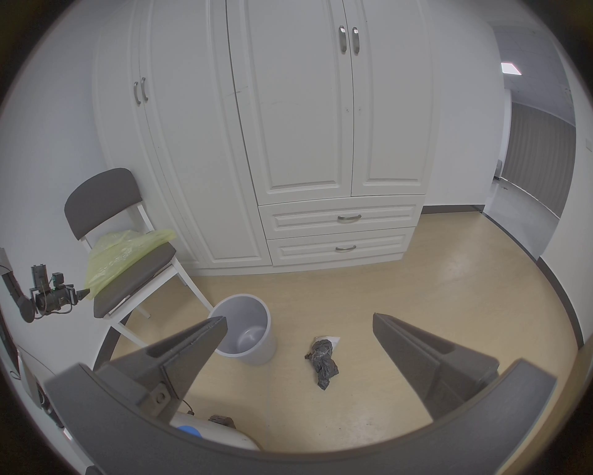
* **pixel (303, 114) distance from lens:** 46.1 centimetres
* **camera-nearest of pixel (250, 131) and pixel (285, 267):** pixel (250, 131)
* **sensor-to-pixel (202, 180) distance:** 58.6 centimetres
* **range to pixel (282, 297):** 80.8 centimetres
* **camera range to pixel (232, 151):** 52.7 centimetres
